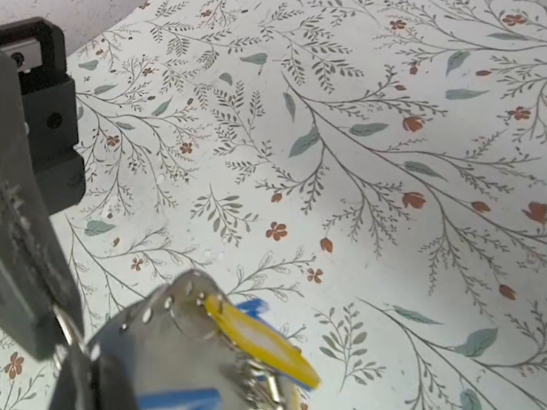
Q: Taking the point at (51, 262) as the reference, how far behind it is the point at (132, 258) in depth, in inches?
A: 13.7 inches.
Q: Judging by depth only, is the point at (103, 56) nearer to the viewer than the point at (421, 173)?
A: No.
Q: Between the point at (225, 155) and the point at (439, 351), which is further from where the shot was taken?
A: The point at (225, 155).
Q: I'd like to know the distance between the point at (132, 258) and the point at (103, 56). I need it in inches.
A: 11.8 inches.
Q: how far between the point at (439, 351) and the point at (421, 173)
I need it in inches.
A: 5.3 inches.
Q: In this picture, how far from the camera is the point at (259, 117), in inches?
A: 20.6 inches.
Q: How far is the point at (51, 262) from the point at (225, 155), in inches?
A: 15.9 inches.
